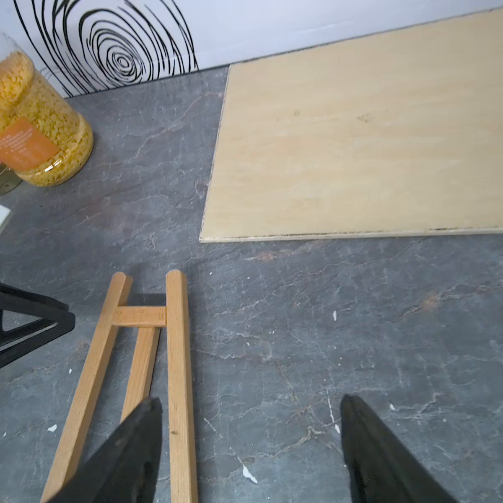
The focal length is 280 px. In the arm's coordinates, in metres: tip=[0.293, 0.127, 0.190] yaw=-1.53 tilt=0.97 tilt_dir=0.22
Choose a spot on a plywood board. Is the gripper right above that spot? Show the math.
Plywood board: at (479, 123)
Where the gripper would land: (303, 410)
Gap right in the picture: about 0.210 m
Gap up in the picture: about 0.261 m
Picture right, in the arm's axes = (cos(yaw), sin(yaw)) = (cos(-1.53), sin(-1.53)) = (0.041, -0.999)
Picture up, in the arm's axes = (-sin(yaw), cos(yaw)) = (0.999, 0.041)
Move = gap right * picture right + gap up * picture up = 0.210 * (0.041, -0.999) + 0.261 * (0.999, 0.041) = (0.269, -0.199) m
Target = tip + move = (0.293, 0.127) + (0.269, -0.199) = (0.562, -0.072) m
Distance to move = sqrt(0.269^2 + (-0.199)^2) = 0.335 m
Lined up (within 0.02 m)? 0.335 >= 0.02, so no
